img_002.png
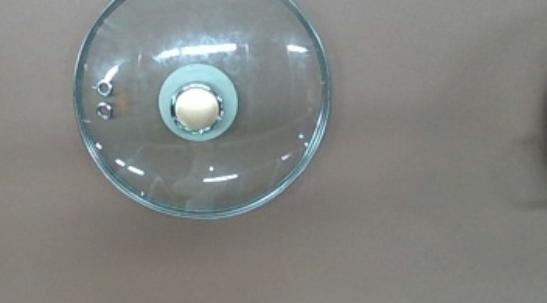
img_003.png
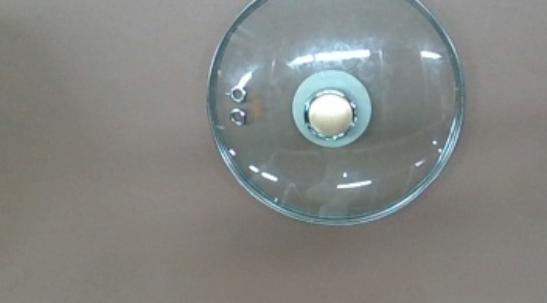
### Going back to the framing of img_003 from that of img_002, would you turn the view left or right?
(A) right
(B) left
B

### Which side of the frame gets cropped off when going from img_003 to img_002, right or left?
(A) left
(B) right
A

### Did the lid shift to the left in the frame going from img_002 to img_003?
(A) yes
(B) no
B

